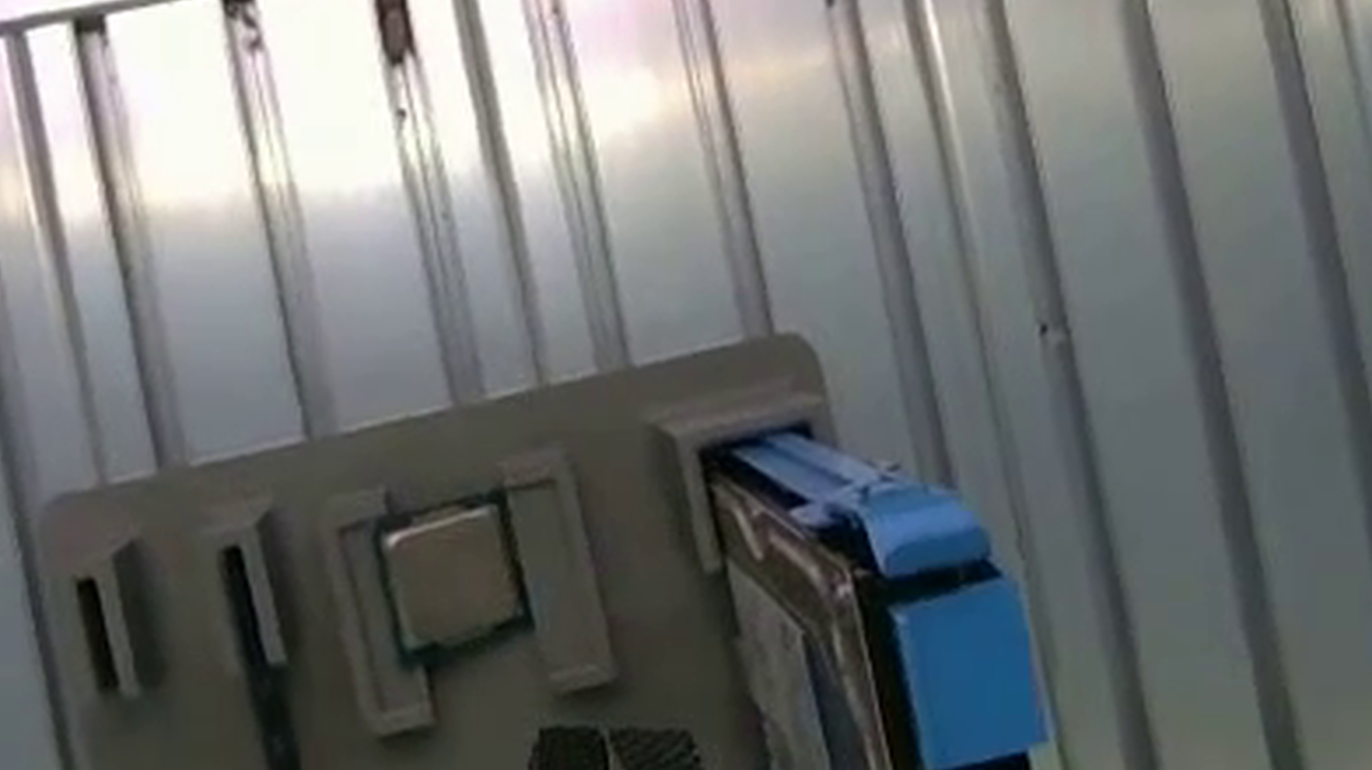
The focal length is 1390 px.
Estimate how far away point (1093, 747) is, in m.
0.373
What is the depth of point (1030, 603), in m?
0.374
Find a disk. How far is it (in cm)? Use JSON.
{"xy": [883, 617], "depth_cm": 21.4}
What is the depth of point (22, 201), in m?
0.367
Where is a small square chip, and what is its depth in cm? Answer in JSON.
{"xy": [449, 579], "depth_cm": 35.0}
